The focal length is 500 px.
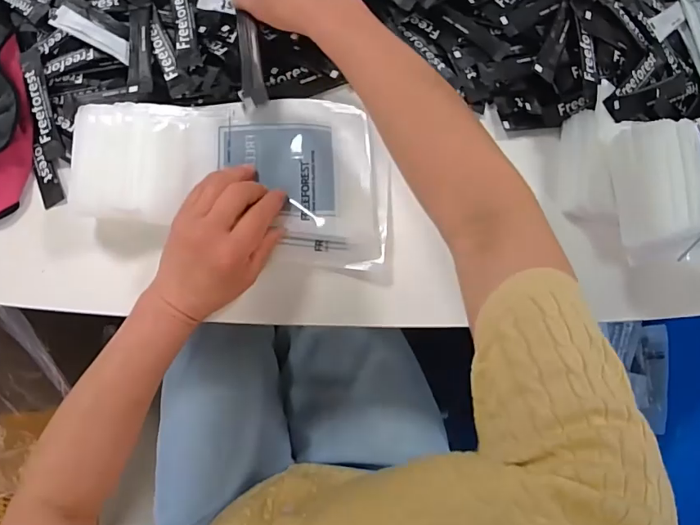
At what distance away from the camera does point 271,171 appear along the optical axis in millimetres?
416

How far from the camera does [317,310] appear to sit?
1.398 feet

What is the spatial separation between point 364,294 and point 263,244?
0.101 metres

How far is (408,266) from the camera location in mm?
447

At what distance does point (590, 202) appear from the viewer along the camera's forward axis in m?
0.432

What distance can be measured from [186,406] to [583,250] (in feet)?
1.439

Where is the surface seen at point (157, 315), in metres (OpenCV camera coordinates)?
(-0.148, 0.042, 0.369)

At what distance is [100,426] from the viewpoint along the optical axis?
31.8 centimetres

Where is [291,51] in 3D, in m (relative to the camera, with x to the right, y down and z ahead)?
(-0.048, -0.202, 0.452)

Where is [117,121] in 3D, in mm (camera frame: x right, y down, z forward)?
(-196, -122, 386)

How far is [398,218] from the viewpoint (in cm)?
44.9

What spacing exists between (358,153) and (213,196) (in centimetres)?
13.6

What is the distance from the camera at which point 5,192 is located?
1.314 feet

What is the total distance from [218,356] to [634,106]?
494mm

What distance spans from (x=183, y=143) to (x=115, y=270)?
132 millimetres

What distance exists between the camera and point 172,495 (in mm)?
493

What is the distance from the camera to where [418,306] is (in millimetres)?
453
